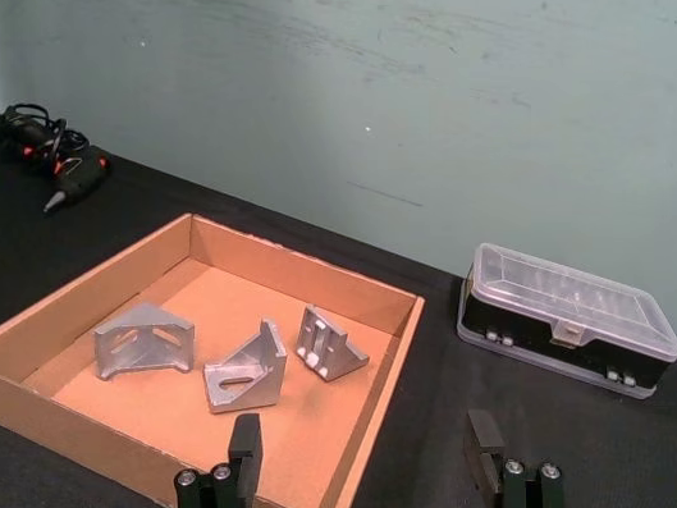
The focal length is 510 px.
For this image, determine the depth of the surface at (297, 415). 30.1 cm.
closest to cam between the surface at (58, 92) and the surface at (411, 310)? The surface at (411, 310).
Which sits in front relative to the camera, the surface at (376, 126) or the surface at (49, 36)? The surface at (376, 126).
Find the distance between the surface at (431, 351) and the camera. 38.9 cm.
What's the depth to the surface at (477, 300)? 39.2 cm.
